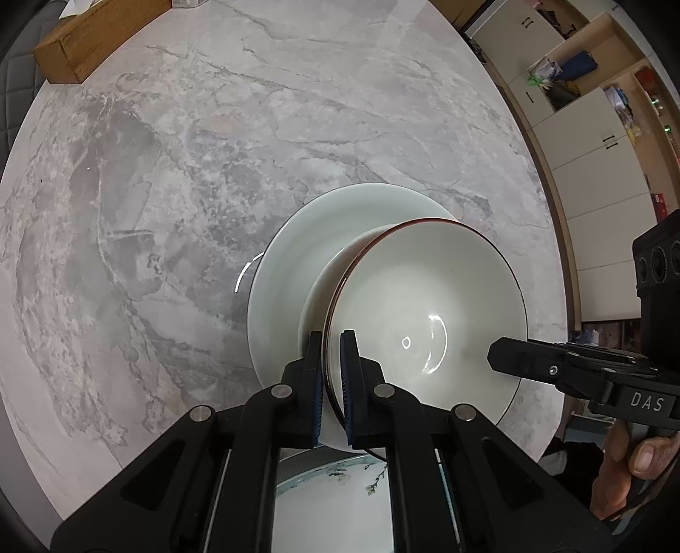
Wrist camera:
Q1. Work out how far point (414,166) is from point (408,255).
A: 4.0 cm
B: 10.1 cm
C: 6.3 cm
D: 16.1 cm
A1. D

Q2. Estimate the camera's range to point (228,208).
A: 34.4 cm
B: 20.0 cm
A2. B

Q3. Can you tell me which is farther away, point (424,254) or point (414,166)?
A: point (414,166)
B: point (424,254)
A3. A

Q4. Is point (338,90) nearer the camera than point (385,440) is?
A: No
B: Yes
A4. A

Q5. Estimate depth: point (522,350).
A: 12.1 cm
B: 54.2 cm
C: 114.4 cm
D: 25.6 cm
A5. A

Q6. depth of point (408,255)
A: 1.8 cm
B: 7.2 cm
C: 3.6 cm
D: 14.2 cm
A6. D

